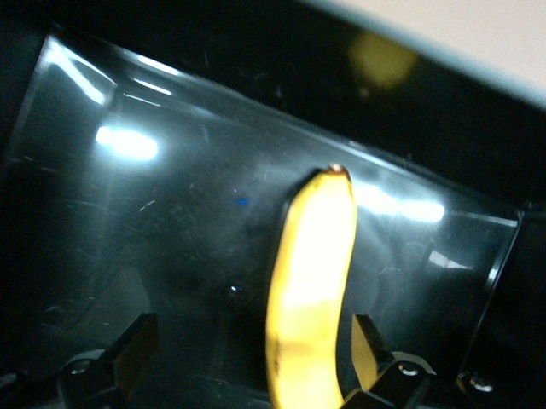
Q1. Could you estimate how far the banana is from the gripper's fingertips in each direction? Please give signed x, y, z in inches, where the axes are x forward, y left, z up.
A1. -0.2, -1.1, 1.2

